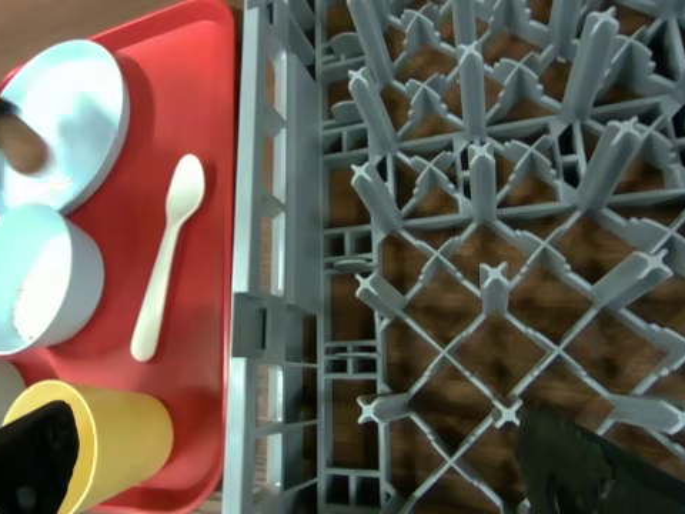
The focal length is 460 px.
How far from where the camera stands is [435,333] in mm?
278

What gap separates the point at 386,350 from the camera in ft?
0.92

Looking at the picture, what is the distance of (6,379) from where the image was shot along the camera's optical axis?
33.7 centimetres

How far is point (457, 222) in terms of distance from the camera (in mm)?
277

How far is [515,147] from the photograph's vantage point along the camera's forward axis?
0.869 ft

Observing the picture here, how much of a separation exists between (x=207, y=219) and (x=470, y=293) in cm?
19.5

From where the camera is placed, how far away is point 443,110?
29.0 cm

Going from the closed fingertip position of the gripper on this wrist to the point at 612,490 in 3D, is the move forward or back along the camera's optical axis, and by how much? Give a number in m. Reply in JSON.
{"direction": "back", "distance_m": 0.022}

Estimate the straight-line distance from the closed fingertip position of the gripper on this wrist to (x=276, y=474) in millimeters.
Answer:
148

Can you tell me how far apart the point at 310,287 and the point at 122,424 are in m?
0.14

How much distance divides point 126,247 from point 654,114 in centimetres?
36.4

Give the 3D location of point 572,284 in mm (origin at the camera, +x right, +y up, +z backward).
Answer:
(121, -15, -257)

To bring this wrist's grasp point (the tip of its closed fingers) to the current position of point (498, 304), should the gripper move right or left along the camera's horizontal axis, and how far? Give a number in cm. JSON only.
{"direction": "right", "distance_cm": 8.4}

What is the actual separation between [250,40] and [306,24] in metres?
0.10

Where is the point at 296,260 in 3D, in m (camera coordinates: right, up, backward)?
(-0.027, -0.002, -0.259)

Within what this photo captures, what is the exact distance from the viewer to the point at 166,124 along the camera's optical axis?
15.06 inches

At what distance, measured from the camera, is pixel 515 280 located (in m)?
0.26

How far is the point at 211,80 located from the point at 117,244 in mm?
158

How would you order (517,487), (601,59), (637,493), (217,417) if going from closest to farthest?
1. (637,493)
2. (601,59)
3. (517,487)
4. (217,417)

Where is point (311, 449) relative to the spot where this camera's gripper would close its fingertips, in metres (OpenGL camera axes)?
(-0.008, -0.074, -0.168)

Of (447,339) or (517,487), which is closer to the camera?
(517,487)

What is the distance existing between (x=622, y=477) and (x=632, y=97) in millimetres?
263

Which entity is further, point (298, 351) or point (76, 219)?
point (76, 219)

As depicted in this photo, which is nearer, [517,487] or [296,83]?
[517,487]

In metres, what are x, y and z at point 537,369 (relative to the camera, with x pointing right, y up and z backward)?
(0.097, -0.056, -0.242)

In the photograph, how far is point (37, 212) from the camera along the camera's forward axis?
1.133 ft

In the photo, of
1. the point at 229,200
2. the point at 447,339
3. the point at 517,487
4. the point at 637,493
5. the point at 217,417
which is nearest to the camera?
the point at 637,493
